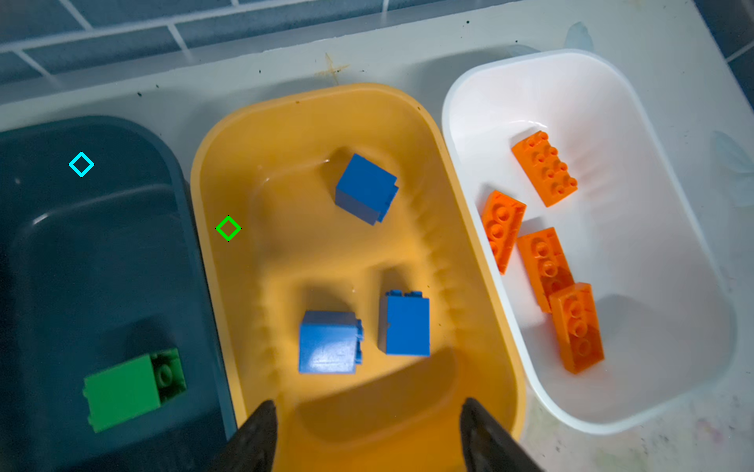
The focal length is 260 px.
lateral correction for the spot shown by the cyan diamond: left: 19 centimetres
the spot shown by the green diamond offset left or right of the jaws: left: 9 centimetres
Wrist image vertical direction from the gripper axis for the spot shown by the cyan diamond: up
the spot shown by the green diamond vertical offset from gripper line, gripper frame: up: 2 centimetres
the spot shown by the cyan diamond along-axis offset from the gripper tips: 13 centimetres
